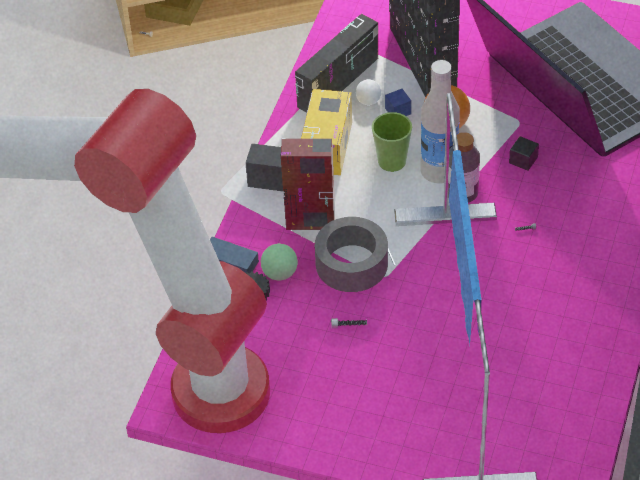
Which of these is closer to the viewer: the ball at [368, 92] or the spot at pixel [168, 199]?
=> The spot at pixel [168, 199]
Guess how far the spot at pixel [318, 165] is from the lens. A rough figure will do.
=> ~2.7m
Is it the spot at pixel [237, 379] or the spot at pixel [598, 26] that's farther from the camera?
=> The spot at pixel [598, 26]
depth of the box at [330, 122]
A rough figure will do.
=> ~2.9m
Please tell me the depth of the block at [523, 153] as seen from the camera. A rough figure will do.
=> ~2.9m
